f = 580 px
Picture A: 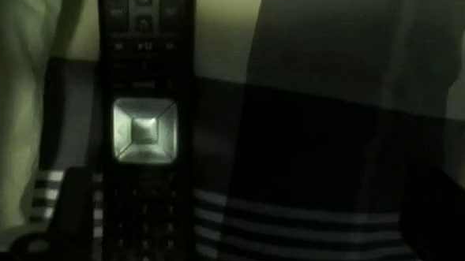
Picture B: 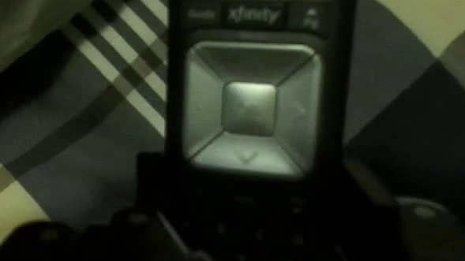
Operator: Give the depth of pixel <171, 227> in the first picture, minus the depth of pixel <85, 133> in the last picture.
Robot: 3 in.
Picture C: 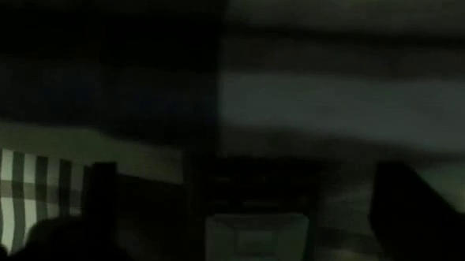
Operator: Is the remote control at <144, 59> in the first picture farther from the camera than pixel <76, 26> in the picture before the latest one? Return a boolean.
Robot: True
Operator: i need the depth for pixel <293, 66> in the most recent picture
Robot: Roughly 3 in.
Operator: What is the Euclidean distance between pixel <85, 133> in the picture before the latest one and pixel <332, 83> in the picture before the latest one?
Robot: Roughly 5 in.
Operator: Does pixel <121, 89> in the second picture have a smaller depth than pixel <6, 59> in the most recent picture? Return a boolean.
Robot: False
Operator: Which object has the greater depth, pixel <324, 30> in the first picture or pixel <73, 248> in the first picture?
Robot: Pixel <324, 30> in the first picture.
